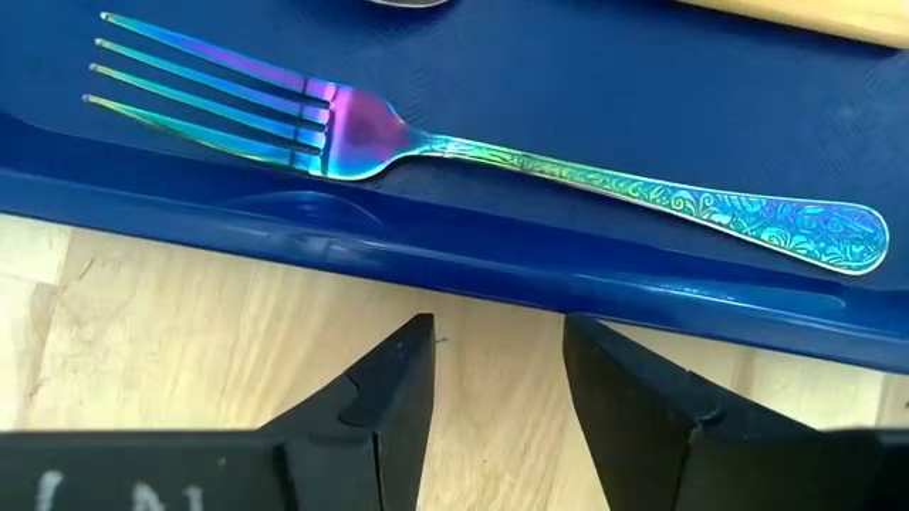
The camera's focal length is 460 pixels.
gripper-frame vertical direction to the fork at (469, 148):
Up.
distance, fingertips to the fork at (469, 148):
1.9 inches.
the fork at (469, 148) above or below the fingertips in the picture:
Above.
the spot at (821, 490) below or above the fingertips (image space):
Below.
